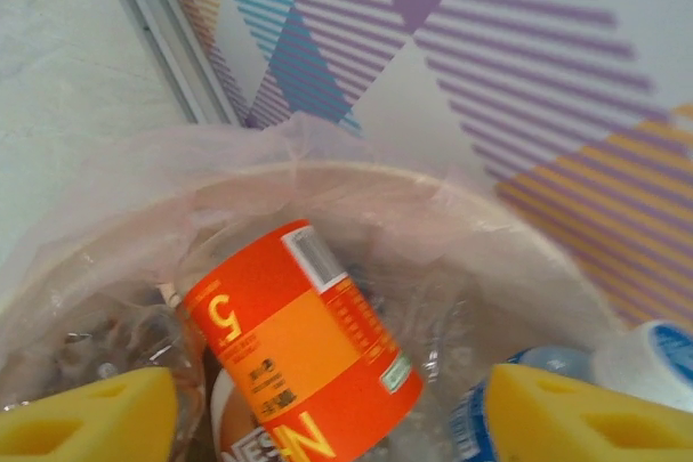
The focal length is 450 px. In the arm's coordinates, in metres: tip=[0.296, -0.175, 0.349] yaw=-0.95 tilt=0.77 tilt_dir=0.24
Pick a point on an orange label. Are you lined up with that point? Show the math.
Orange label: pixel (305, 343)
Spot straight below the gripper: (270, 370)
Gap right in the picture ≈ 0.010 m
Gap up in the picture ≈ 0.007 m
Picture right, in the arm's axes = (cos(yaw), sin(yaw)) = (cos(-0.95), sin(-0.95)) = (0.582, -0.813)
Picture up, in the arm's axes = (-sin(yaw), cos(yaw)) = (0.813, 0.582)
Move = gap right × picture right + gap up × picture up = 0.010 × (0.582, -0.813) + 0.007 × (0.813, 0.582) = (0.012, -0.004) m
Goal = tip + move = (0.296, -0.175) + (0.012, -0.004) = (0.308, -0.179) m
Distance to move = √(0.012² + (-0.004)²) = 0.013 m
Lined up (within 0.02 m)? 0.013 < 0.02, so yes
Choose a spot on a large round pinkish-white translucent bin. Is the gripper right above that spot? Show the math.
Large round pinkish-white translucent bin: pixel (338, 173)
Spot straight below the gripper: (270, 370)
Gap right in the picture ≈ 0.018 m
Gap up in the picture ≈ 0.062 m
Picture right, in the arm's axes = (cos(yaw), sin(yaw)) = (cos(-0.95), sin(-0.95)) = (0.582, -0.813)
Picture up, in the arm's axes = (-sin(yaw), cos(yaw)) = (0.813, 0.582)
Move = gap right × picture right + gap up × picture up = 0.018 × (0.582, -0.813) + 0.062 × (0.813, 0.582) = (0.061, 0.021) m
Goal = tip + move = (0.296, -0.175) + (0.061, 0.021) = (0.357, -0.154) m
Distance to move = √(0.061² + 0.021²) = 0.065 m
Lined up (within 0.02 m)? 0.065 ≥ 0.02, so no
